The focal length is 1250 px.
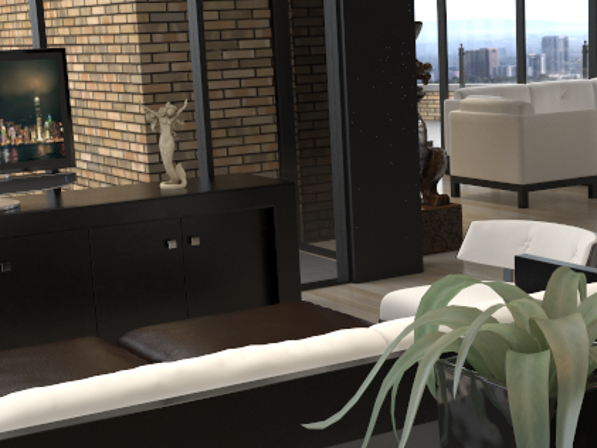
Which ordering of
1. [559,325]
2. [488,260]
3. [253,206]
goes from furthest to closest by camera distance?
[253,206] → [488,260] → [559,325]

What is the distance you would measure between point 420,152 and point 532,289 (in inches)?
169

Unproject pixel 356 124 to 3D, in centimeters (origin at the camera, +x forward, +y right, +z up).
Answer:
(727, 34, 58)

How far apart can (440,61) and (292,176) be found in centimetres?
554

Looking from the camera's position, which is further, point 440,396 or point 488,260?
point 488,260

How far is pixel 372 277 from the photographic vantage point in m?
7.44

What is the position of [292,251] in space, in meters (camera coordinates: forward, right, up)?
(6.37, -0.03, -0.14)

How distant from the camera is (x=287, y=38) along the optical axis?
711 centimetres

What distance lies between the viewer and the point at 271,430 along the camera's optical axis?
2.73 m

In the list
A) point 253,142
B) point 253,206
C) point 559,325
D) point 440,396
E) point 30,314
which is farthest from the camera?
point 253,142

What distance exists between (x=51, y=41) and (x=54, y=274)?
1.30 m

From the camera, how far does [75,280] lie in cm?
593

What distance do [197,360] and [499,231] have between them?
2.70 m

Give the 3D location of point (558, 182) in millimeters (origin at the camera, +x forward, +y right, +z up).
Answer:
(10111, 2117, 342)

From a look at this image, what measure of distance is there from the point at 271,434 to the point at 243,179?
3.88m

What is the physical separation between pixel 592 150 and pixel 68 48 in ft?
17.0

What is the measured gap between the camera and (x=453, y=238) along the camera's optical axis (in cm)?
827

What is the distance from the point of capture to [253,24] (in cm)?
700

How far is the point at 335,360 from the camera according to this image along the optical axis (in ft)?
9.35

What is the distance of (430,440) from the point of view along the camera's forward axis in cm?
132

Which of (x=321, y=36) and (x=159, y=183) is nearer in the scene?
(x=159, y=183)

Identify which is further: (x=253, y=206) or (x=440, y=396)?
(x=253, y=206)

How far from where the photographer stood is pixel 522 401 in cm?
89
